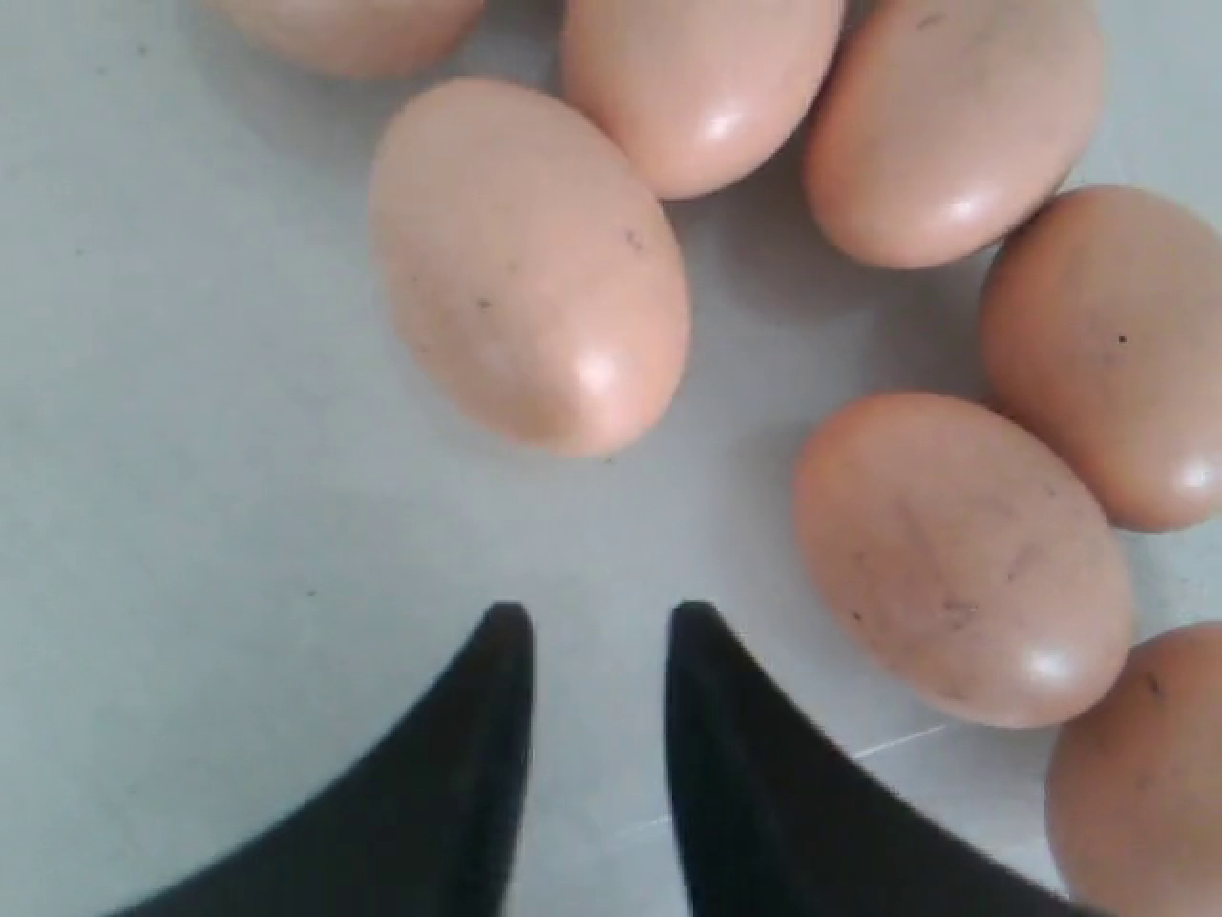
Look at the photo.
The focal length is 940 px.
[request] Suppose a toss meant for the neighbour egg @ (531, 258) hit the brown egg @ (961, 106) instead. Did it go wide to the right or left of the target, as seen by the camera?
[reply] Right
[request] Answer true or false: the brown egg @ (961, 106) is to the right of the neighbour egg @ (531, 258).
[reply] True
